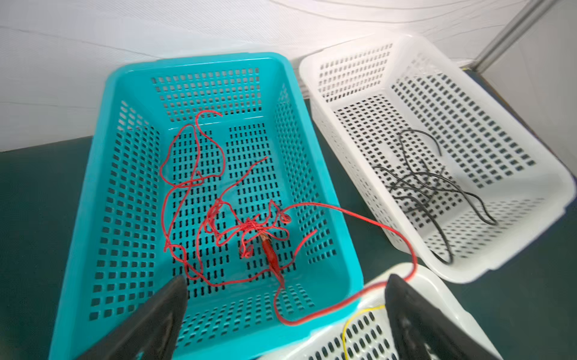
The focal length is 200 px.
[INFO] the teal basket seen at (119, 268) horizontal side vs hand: Left.
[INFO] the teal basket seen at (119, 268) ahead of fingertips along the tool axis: 3.6 inches.
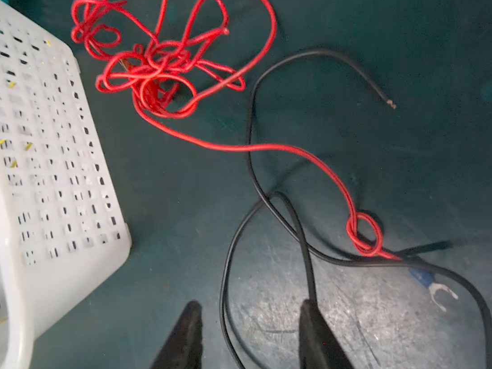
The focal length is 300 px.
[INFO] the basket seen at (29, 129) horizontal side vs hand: Left.
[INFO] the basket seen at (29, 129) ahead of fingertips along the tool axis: 4.5 inches.
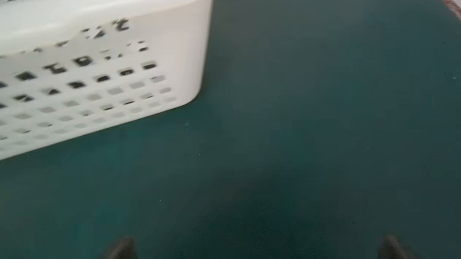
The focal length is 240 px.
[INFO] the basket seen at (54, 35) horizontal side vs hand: Left.
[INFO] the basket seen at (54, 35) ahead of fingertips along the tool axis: 0.3 inches.
